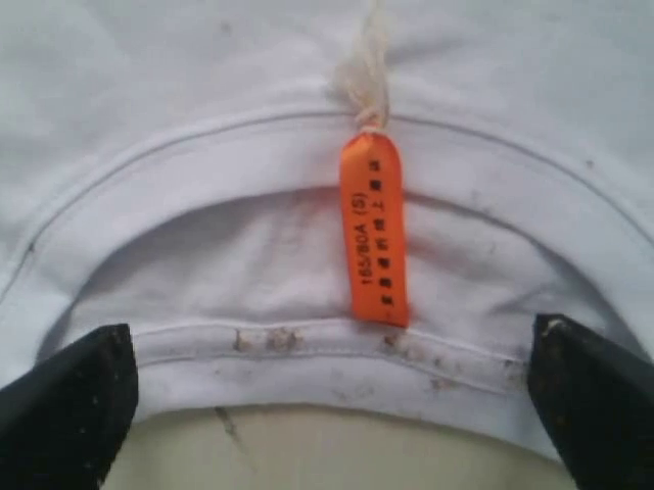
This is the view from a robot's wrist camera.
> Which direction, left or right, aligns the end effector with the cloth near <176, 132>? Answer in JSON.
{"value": "left"}
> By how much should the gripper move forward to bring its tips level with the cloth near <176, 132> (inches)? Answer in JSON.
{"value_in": 1.0}
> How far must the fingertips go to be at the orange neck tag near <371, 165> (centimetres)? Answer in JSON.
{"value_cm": 4.6}
